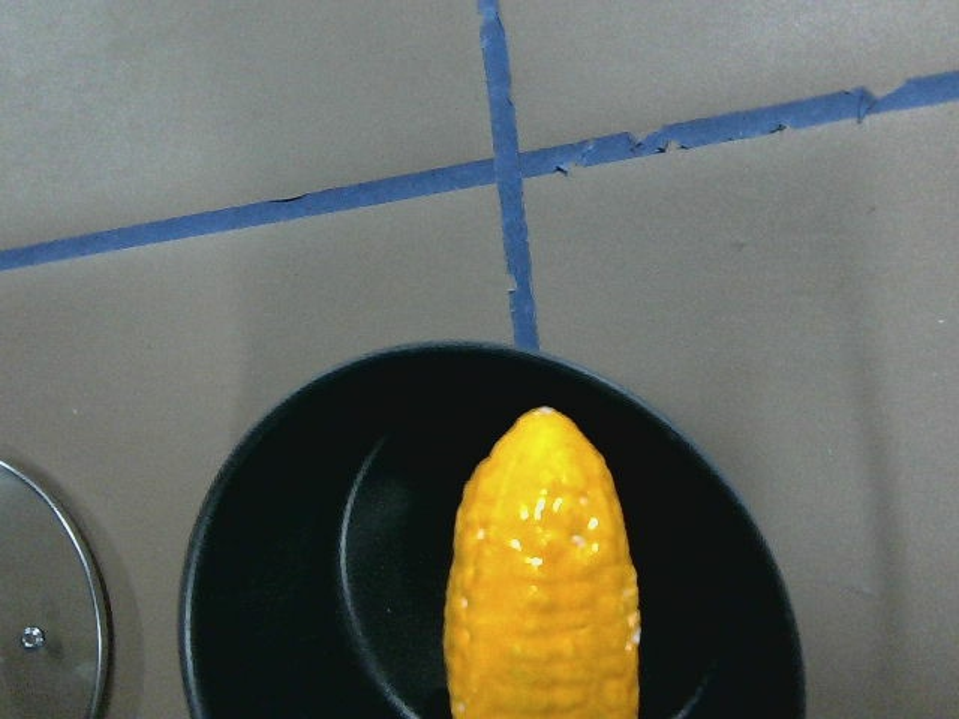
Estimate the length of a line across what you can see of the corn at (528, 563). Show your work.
Real span ≈ 4.5 cm
Edges: (451, 563), (633, 563)
Span in pixels = 633 - 451 = 182 px
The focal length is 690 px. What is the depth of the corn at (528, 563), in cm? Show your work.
Depth = focal length × real span / span in pixels = 690 × 4.5 / 182 = 17.1 cm
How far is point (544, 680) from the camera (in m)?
0.158
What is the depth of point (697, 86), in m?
0.253
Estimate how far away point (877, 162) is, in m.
0.238
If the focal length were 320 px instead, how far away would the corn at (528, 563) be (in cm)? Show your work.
Depth = focal length × real span / span in pixels = 320 × 4.5 / 182 = 7.9 cm
